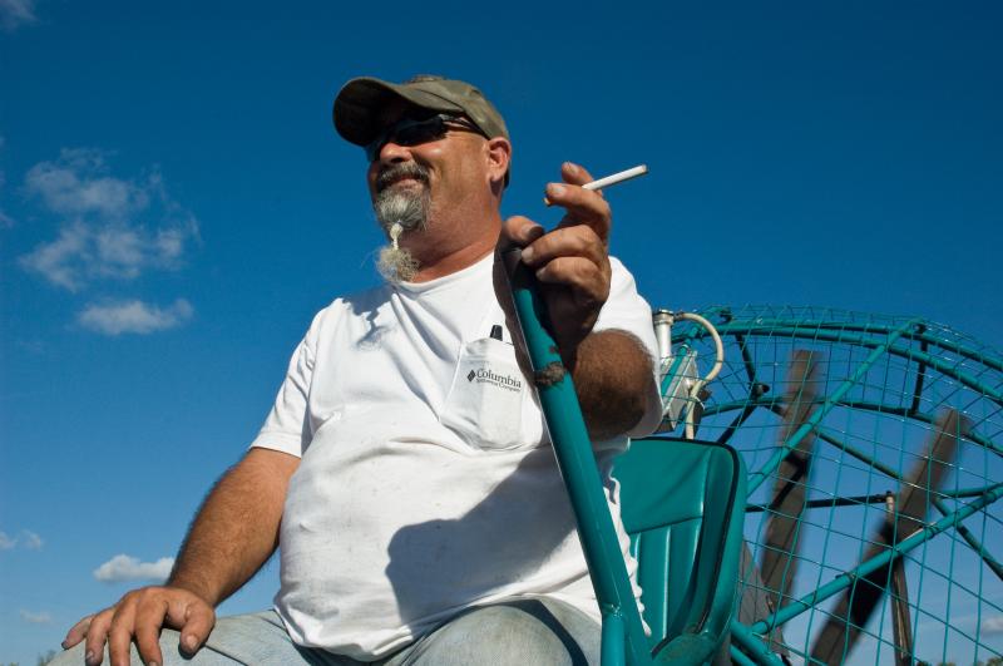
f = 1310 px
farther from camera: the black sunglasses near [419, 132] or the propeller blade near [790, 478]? propeller blade
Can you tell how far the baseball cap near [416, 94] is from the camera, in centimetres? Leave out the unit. 200
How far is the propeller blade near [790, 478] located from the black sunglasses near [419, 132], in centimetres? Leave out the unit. 156
